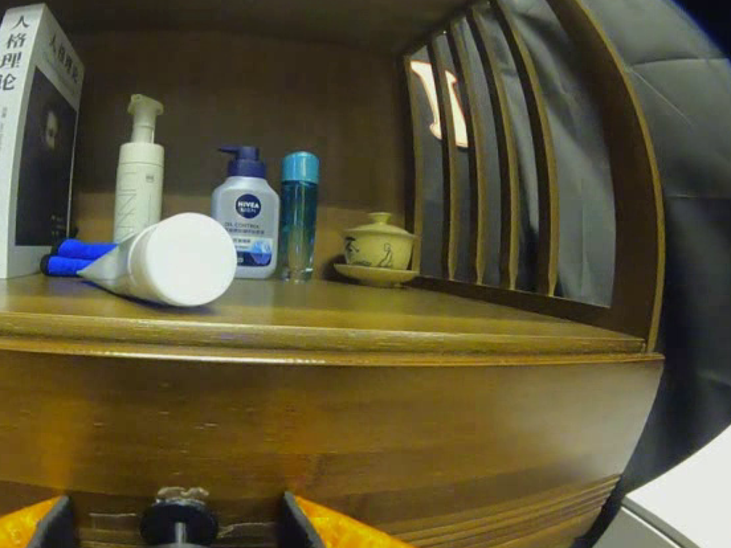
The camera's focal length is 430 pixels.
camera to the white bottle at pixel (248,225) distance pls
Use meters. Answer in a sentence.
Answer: From the viewpoint of this photo, the white bottle at pixel (248,225) is 0.36 m away.
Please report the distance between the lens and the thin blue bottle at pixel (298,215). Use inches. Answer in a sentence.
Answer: In this image, the depth of the thin blue bottle at pixel (298,215) is roughly 16 in.
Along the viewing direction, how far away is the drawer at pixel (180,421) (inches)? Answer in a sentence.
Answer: The drawer at pixel (180,421) is at a depth of 5 in.
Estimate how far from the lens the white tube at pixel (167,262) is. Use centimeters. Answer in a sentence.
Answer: Along the camera's viewing axis, the white tube at pixel (167,262) is 14 cm out.
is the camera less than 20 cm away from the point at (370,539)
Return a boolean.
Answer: true
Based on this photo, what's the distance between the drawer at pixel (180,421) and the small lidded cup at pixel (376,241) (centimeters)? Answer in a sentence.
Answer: From the drawer at pixel (180,421) to the small lidded cup at pixel (376,241) it is 33 cm.
